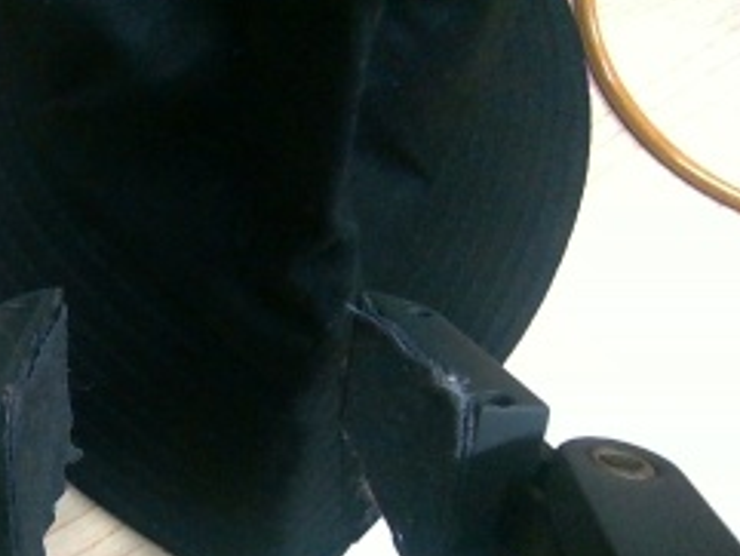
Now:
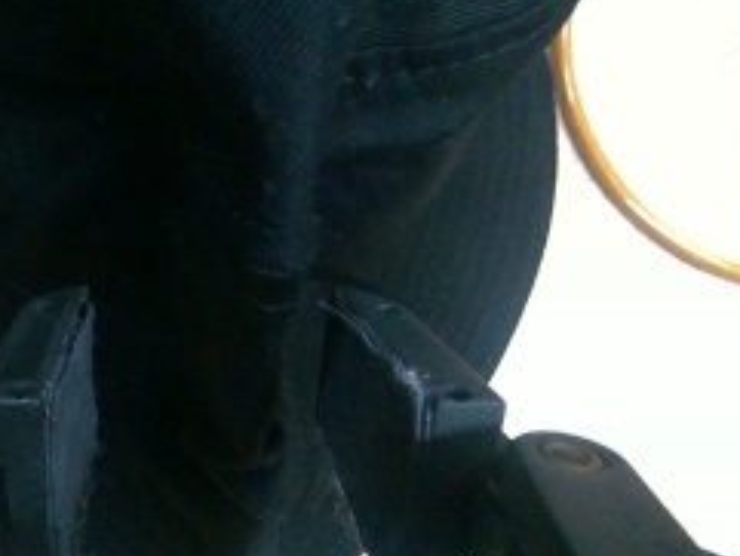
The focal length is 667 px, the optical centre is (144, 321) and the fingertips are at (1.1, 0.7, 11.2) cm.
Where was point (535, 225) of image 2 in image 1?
[569, 175]
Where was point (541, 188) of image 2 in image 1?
[575, 140]
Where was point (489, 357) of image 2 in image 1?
[526, 307]
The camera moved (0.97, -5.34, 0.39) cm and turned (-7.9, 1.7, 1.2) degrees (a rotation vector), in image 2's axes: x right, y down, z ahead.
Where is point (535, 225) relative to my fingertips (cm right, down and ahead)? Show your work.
Same point in image 1: (569, 175)
Lens distortion: small
Corrected for the turn = (569, 175) rotated by (7.9, -1.7, -1.2) degrees = (554, 70)
Parallax in y = 70 − 225 = -155 px
Pixels from centre = 70 − 321 = -251 px
Depth = (focal length × move down − pixels from centre × move ahead) / parallax = (667 × (-5.34) − (-251) × 0.39) / (-155) = (-3561.78 − (-97.89)) / (-155) = -3463.89 / (-155) = 22.3 cm
Right of the camera = (x − centre x) × depth / focal length = (535 − 144) × 22.3 / 667 = 13.1 cm
Down from the camera = (y − centre y) × depth / focal length = (225 − 321) × 22.3 / 667 = -3.2 cm
Offset = (right, down, depth) − fingertips = (13.1, -3.2, 22.3) − (1.1, 0.7, 11.2) = (12.0, -3.9, 11.1) cm
Between the fingers? no
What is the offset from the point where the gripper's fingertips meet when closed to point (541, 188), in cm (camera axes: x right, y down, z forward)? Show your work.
Same point in image 1: (575, 140)
Lens distortion: small
Corrected for the turn = (575, 140) rotated by (7.9, -1.7, -1.2) degrees = (563, 32)
Parallax in y = 32 − 188 = -156 px
Pixels from centre = 32 − 321 = -289 px
Depth = (focal length × move down − pixels from centre × move ahead) / parallax = (667 × (-5.34) − (-289) × 0.39) / (-156) = (-3561.78 − (-112.71)) / (-156) = -3449.07 / (-156) = 22.1 cm
Right of the camera = (x − centre x) × depth / focal length = (541 − 144) × 22.1 / 667 = 13.2 cm
Down from the camera = (y − centre y) × depth / focal length = (188 − 321) × 22.1 / 667 = -4.4 cm
Offset = (right, down, depth) − fingertips = (13.2, -4.4, 22.1) − (1.1, 0.7, 11.2) = (12.1, -5.1, 10.9) cm
Between the fingers? no
